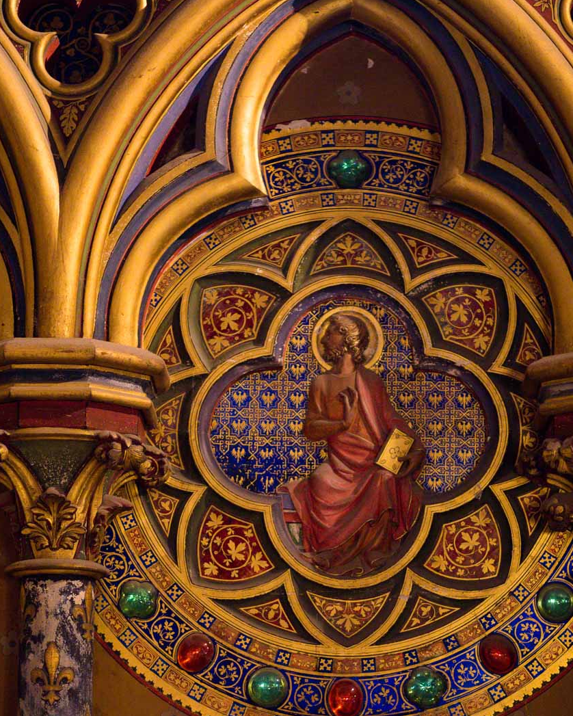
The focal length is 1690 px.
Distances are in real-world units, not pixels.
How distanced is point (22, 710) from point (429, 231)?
10.1ft

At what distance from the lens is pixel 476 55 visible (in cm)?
827

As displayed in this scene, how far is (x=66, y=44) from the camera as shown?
843cm

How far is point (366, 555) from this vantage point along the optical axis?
8213 millimetres

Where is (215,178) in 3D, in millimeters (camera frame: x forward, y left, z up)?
(8273, 350, 880)

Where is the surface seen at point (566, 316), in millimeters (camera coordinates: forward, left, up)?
(8118, -1351, 201)

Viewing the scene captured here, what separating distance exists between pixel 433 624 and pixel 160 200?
245cm

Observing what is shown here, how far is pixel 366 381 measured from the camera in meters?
8.41

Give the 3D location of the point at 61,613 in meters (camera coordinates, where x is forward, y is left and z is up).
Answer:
(7.72, 1.03, -1.17)

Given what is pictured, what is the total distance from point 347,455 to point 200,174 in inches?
61.3

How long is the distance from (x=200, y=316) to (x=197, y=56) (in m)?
1.29

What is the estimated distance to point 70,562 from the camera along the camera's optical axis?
7.73 meters

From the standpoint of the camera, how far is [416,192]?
8535 mm

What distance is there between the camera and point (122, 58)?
8.29m

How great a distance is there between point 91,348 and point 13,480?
716 millimetres

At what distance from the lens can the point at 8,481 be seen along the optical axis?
7.86 m

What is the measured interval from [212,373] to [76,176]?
3.87 feet

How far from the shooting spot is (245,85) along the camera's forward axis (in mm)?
8337
